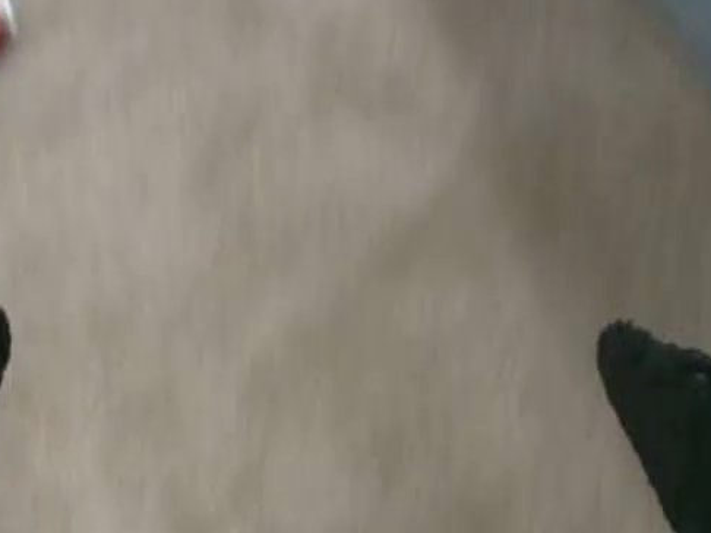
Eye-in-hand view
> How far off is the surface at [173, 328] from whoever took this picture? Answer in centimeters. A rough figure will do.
46 cm.
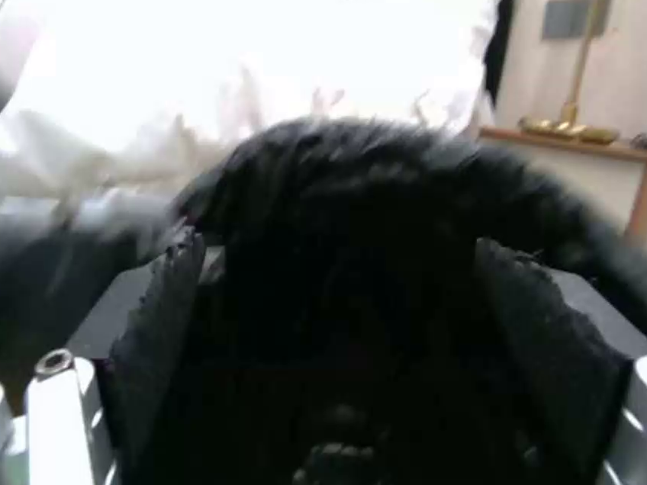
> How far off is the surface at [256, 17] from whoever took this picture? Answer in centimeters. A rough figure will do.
60 cm.
